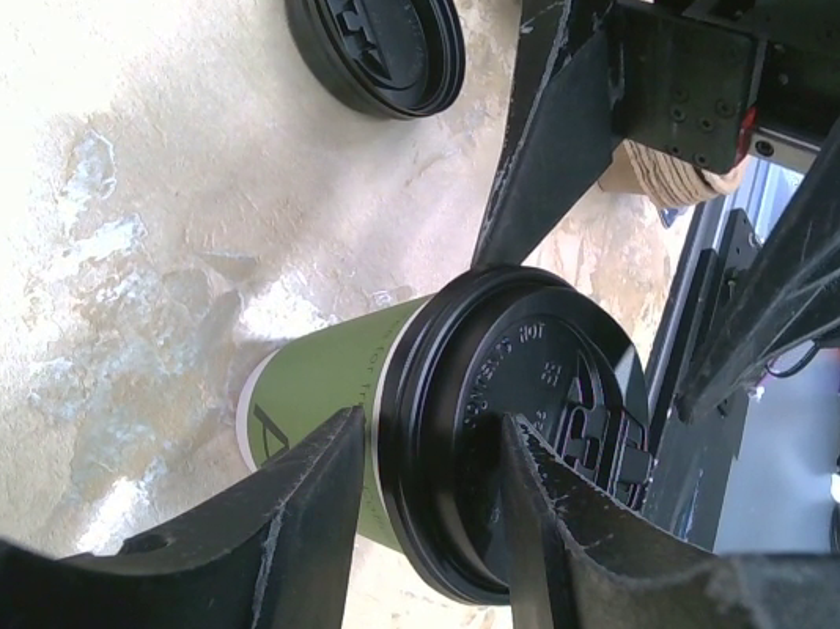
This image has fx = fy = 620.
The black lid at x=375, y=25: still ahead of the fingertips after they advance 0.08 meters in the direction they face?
yes

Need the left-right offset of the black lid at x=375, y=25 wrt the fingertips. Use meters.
0.030 meters to the left to line up with the black lid at x=375, y=25.

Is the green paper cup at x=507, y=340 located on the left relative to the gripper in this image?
no

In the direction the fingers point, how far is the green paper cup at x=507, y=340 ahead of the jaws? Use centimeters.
1.5 centimeters forward.

